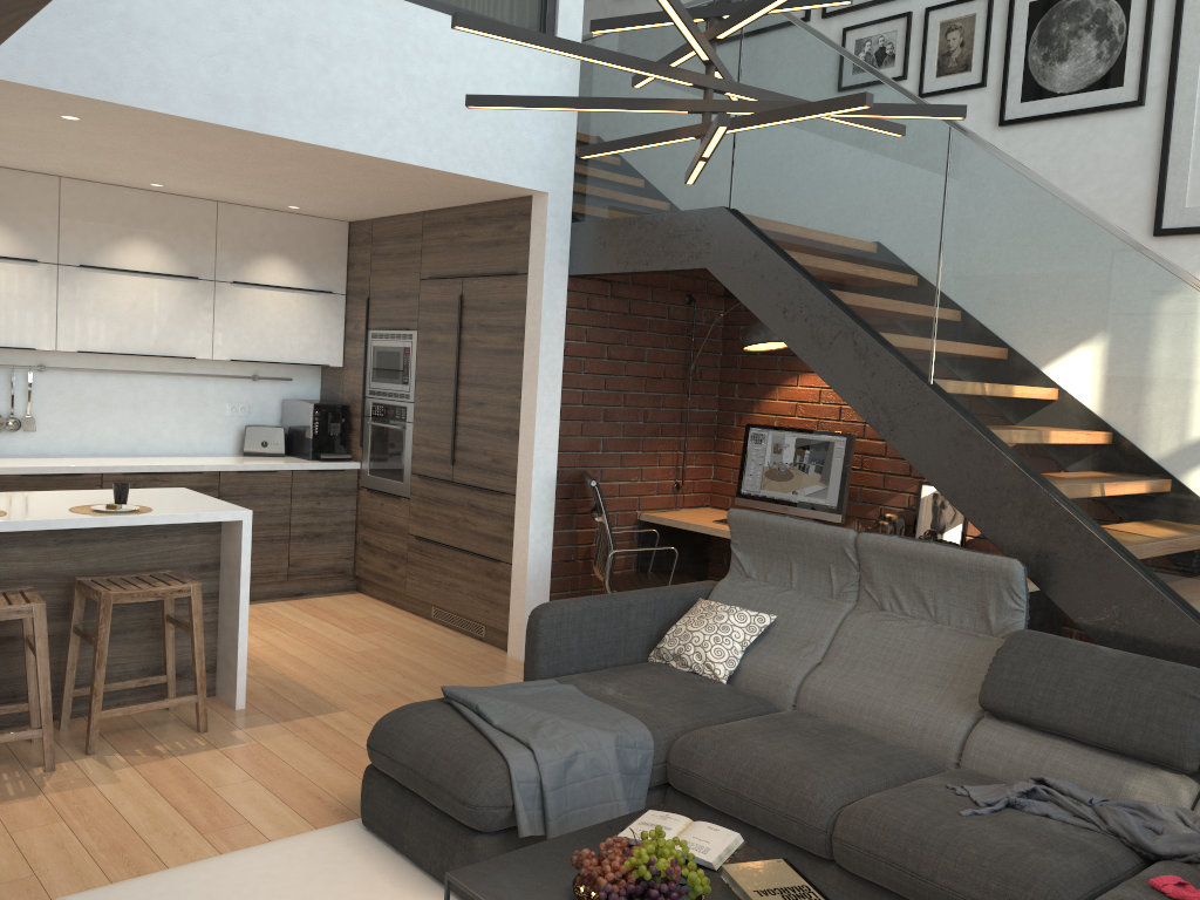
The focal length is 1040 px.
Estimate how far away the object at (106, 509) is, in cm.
414.5
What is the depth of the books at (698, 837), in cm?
261.9
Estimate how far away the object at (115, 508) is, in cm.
411.5
